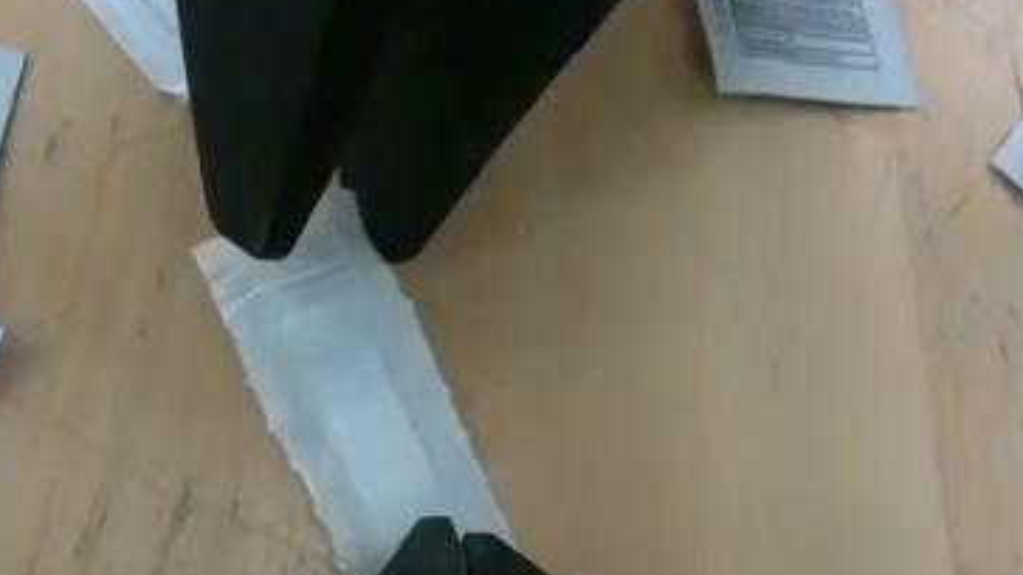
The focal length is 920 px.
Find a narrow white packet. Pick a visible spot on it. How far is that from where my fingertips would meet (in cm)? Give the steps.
Where the fingertips would meet: pixel (470, 570), depth ≈ 11.0 cm
Narrow white packet: pixel (317, 314), depth ≈ 11.6 cm
Ahead = object depth - fingertip depth = 11.6 - 11.0 = 0.6 cm
Right of the fingertips ≈ -1.9 cm
Down from the fingertips ≈ -3.1 cm
Total distance = √(ahead² + right² + down²) = √(0.6² + (-1.9)² + (-3.1)²) = 3.7 cm
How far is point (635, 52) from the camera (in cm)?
14.8
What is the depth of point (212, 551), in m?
0.103
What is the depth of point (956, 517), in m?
0.139
